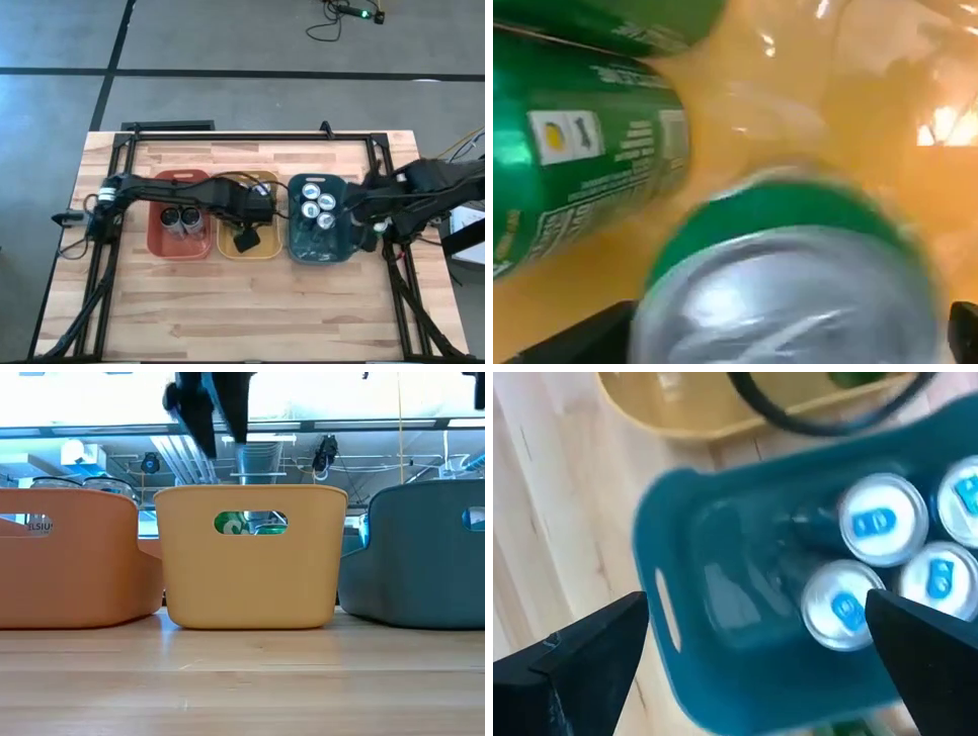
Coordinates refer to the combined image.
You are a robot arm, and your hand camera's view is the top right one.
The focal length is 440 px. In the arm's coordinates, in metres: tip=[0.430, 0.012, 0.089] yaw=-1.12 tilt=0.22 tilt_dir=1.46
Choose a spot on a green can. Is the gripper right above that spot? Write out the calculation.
Green can: pixel (792, 340)
Going straight down, the gripper lands at: (797, 320)
Error right in the picture ~ 0.001 m
Error up in the picture ~ 0.005 m (measured in the arm's xy plane; from this camera angle, the point appears below the landing spot)
Picture right, in the arm's axes = (cos(yaw), sin(yaw)) = (cos(-1.12), sin(-1.12)) = (0.436, -0.900)
Picture up, in the arm's axes = (-sin(yaw), cos(yaw)) = (0.900, 0.436)
Move = error right * picture right + error up * picture up = 0.001 * (0.436, -0.900) + 0.005 * (0.900, 0.436) = (0.005, 0.001) m
Target = tip + move = (0.430, 0.012) + (0.005, 0.001) = (0.435, 0.013) m
Distance to move = sqrt(0.005**2 + 0.001**2) = 0.005 m
Lined up (within 0.02 m)? 0.005 < 0.02, so yes
